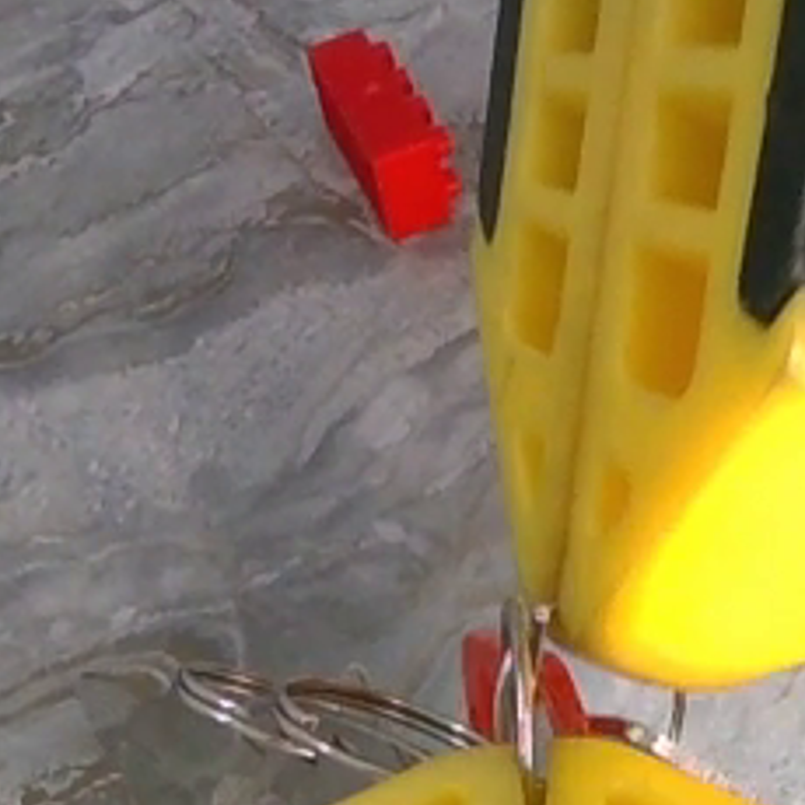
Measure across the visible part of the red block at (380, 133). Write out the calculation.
Actual size ≈ 2.7 cm
Edge pixels: (345, 153), (428, 107)
Size in the image = √((428 - 345)² + (153 - 107)²) = 95 px
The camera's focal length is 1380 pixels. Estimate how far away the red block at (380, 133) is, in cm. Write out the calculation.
Depth = focal length × actual size / size in the image = 1380 × 2.7 / 95 = 39.2 cm
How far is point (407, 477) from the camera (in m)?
0.342
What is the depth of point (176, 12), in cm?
50.2
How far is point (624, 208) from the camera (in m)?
0.098
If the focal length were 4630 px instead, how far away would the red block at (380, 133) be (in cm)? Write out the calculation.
Depth = focal length × actual size / size in the image = 4630 × 2.7 / 95 = 131.6 cm
